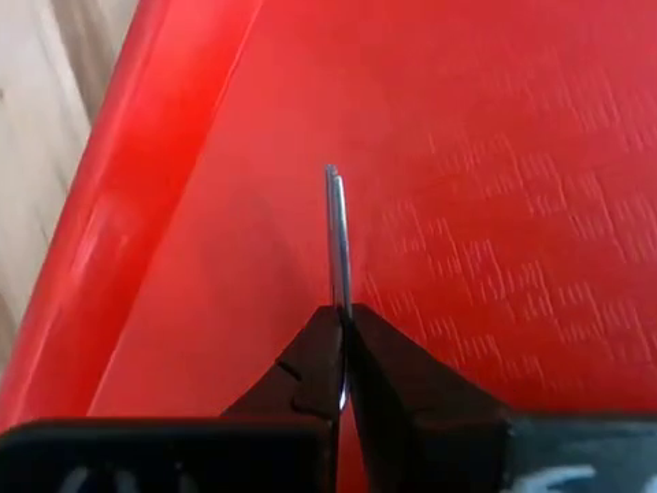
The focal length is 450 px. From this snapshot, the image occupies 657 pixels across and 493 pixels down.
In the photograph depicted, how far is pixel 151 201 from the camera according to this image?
0.421ft

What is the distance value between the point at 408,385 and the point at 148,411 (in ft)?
0.35

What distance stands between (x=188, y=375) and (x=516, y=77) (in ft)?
0.41

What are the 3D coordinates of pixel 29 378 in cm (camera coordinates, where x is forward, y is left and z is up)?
(12.8, 9.1, -4.0)

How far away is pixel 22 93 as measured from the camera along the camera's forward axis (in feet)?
0.48

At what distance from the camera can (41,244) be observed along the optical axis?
0.490ft

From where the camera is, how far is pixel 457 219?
116mm

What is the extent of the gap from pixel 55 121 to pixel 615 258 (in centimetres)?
17.1

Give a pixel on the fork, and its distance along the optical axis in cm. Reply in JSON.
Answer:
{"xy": [334, 226], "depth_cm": 12.1}

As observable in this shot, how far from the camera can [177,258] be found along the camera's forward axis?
13.4cm

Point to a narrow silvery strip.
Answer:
[336,274]

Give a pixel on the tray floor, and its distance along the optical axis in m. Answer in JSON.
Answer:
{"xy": [513, 206], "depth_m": 0.113}

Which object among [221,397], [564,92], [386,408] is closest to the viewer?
[386,408]

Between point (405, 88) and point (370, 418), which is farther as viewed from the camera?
point (405, 88)

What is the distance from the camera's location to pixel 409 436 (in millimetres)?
61

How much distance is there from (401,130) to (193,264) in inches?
2.83

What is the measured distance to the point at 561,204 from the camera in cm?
11.1

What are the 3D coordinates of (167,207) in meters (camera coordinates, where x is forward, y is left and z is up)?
(0.132, 0.049, 0.012)

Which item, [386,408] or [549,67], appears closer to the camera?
[386,408]

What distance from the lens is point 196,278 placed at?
5.25 inches
